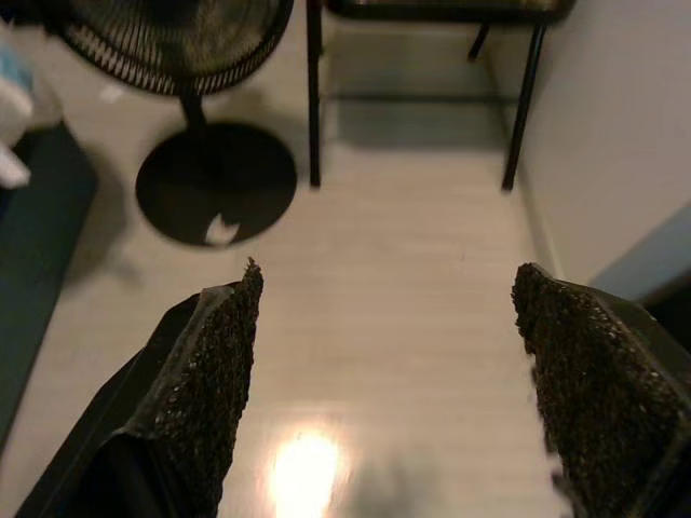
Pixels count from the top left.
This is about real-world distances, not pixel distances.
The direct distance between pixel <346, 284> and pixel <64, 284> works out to 53.2cm.
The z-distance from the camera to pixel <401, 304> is 80.5cm.
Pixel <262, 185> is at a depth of 91.1cm.
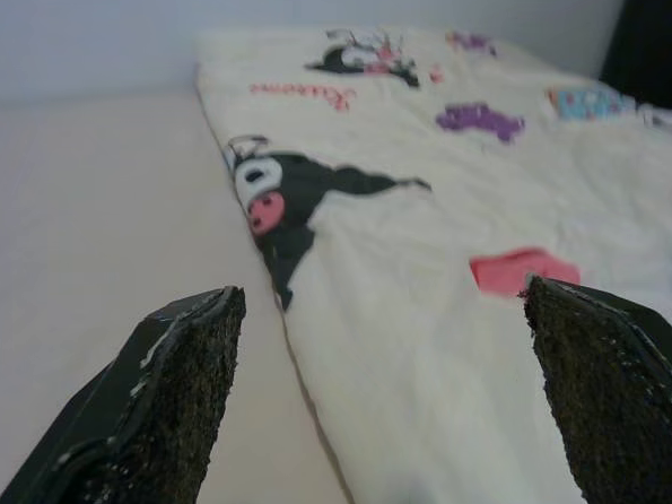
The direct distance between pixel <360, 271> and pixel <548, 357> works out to 21.9cm.
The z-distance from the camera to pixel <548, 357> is 9.5cm.
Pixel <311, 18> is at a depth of 82.1cm.
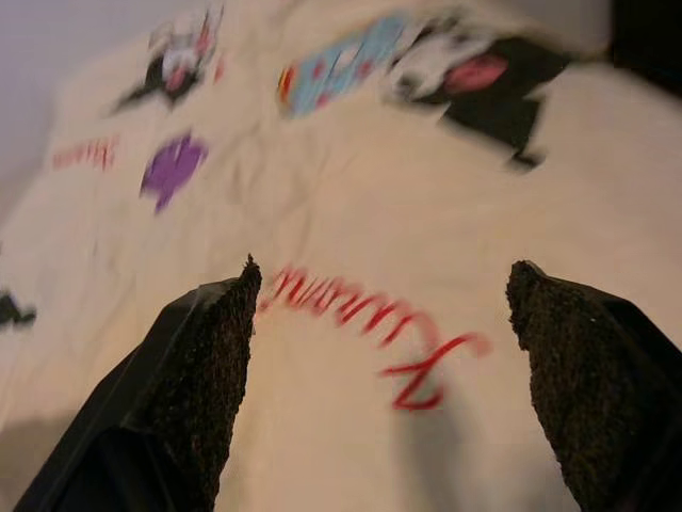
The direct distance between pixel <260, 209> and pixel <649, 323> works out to 27.1cm.
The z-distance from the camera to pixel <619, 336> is 7.0cm.
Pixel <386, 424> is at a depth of 18.1cm.
